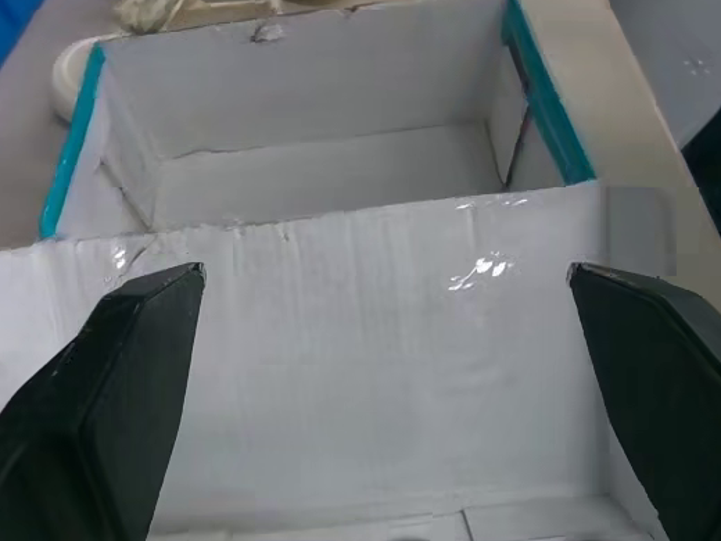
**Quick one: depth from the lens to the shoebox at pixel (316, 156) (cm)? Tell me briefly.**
33.5 cm, roughly.

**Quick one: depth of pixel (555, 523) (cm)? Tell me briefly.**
22.1 cm, roughly.

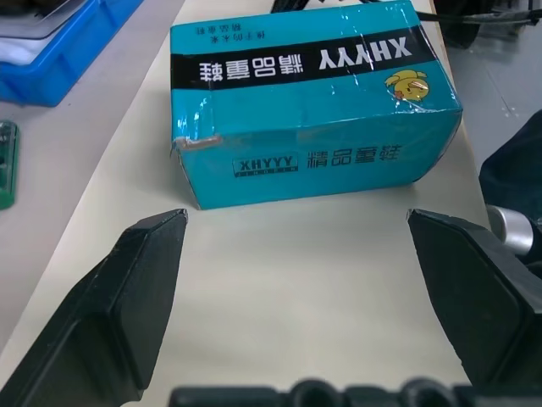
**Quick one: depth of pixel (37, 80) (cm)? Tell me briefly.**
35.4 cm, roughly.

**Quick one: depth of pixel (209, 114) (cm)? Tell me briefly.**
24.1 cm, roughly.

